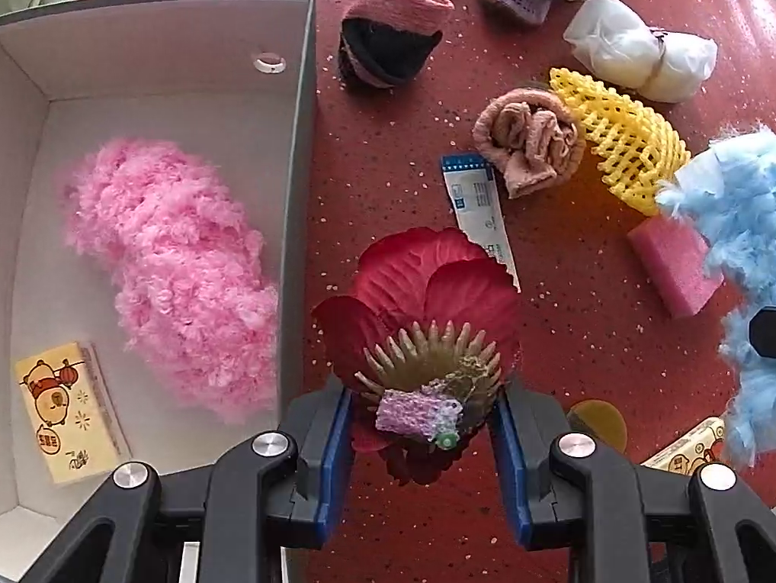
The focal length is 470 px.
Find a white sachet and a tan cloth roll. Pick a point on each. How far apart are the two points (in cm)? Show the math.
White sachet: pixel (482, 210), depth ≈ 27.4 cm
Tan cloth roll: pixel (527, 137), depth ≈ 23.2 cm
Difference across the image ≈ 4.0 cm
Depth difference = 27.4 − 23.2 = 4.2 cm
Total distance = √(difference across the image² + depth difference²) = √(4.0² + 4.2²) = 5.8 cm
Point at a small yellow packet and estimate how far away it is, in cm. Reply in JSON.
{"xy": [70, 412], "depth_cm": 18.3}
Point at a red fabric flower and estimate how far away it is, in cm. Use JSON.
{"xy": [421, 301], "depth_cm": 8.8}
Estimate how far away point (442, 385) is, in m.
0.081
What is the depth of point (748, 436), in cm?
12.5
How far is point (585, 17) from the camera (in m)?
0.273
